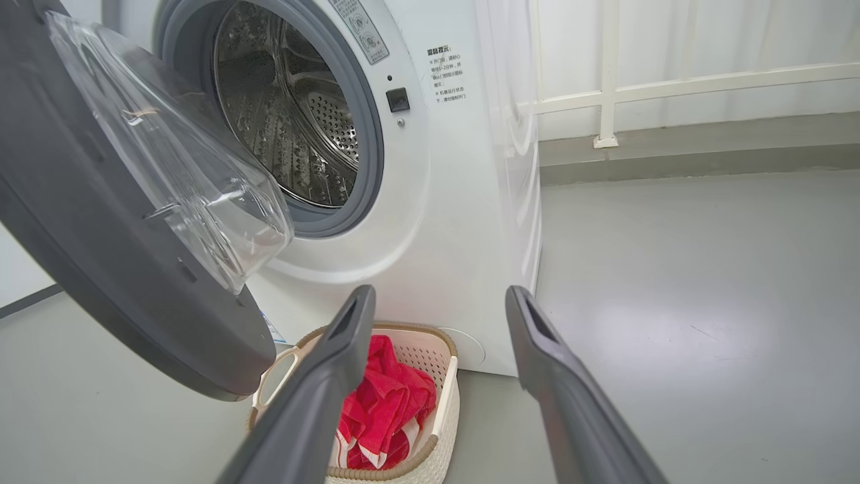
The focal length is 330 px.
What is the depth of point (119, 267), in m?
0.179
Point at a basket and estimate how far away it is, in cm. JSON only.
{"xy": [425, 350], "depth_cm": 57.1}
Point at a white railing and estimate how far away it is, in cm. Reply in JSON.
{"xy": [762, 78], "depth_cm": 94.7}
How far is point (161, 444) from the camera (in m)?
0.670
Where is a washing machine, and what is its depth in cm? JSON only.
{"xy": [371, 91], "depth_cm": 36.9}
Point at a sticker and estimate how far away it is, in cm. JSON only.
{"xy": [446, 66], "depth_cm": 31.0}
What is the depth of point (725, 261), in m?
0.720
